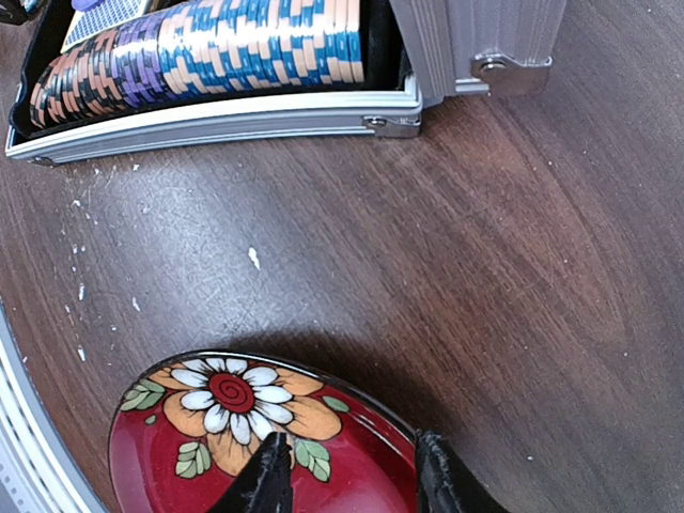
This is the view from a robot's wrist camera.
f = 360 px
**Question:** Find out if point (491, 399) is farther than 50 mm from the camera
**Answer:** Yes

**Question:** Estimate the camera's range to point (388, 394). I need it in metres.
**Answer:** 0.125 m

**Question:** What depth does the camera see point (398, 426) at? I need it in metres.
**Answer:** 0.104 m

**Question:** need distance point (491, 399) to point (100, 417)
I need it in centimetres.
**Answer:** 18.9 cm

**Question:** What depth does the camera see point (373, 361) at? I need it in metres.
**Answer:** 0.126 m

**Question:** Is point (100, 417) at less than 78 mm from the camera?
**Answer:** No

